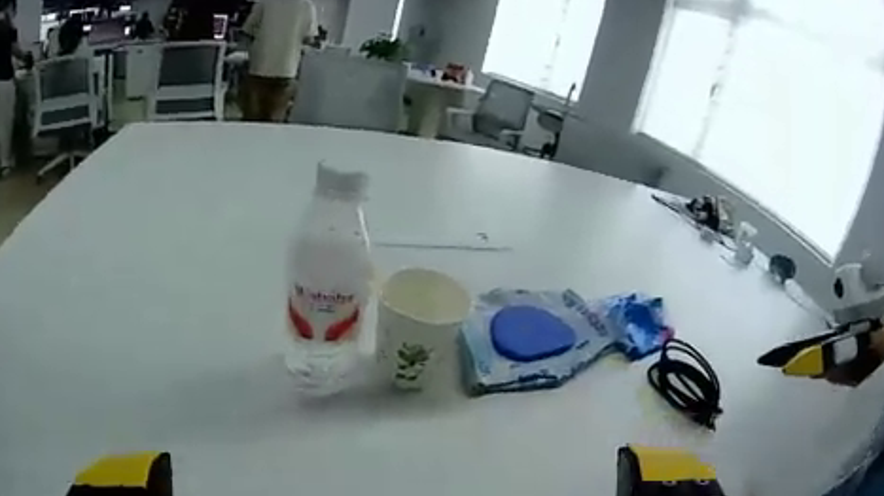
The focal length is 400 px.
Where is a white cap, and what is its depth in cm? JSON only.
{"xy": [341, 184], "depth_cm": 21.6}
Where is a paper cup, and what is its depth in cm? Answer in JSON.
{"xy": [423, 303], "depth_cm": 32.6}
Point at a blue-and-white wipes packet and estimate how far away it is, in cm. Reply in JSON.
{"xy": [489, 373], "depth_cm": 34.1}
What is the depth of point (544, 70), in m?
3.221
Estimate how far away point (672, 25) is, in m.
1.861
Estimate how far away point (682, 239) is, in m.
0.900
